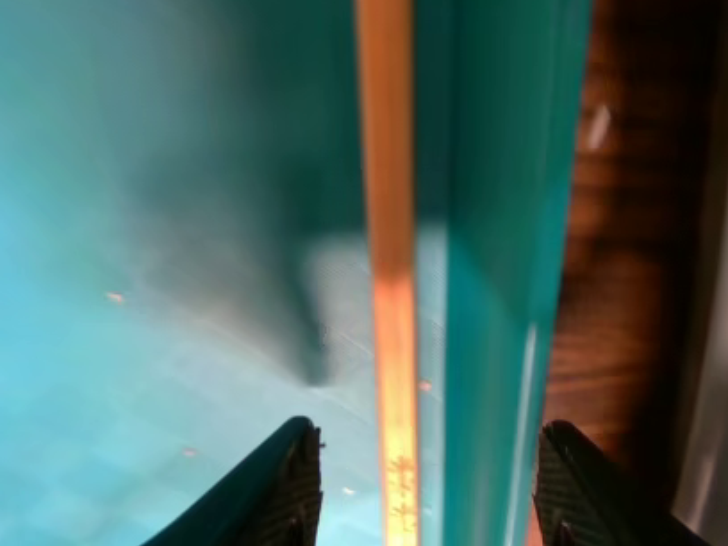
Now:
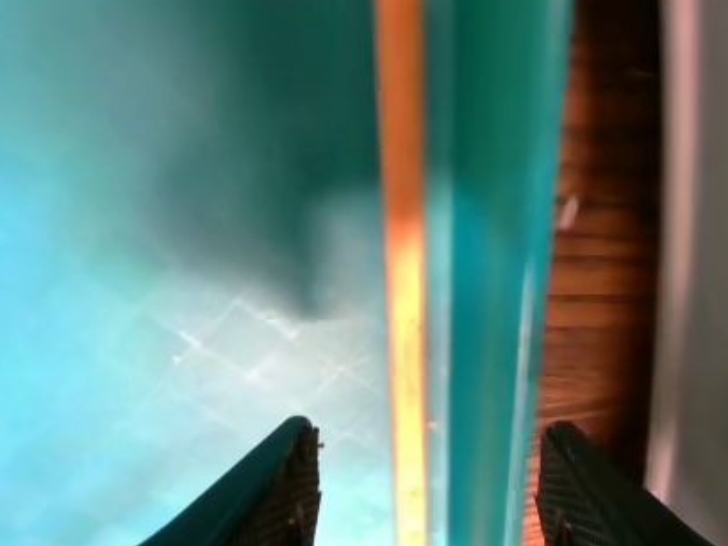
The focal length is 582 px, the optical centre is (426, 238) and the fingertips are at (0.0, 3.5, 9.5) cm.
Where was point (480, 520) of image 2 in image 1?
[479, 523]
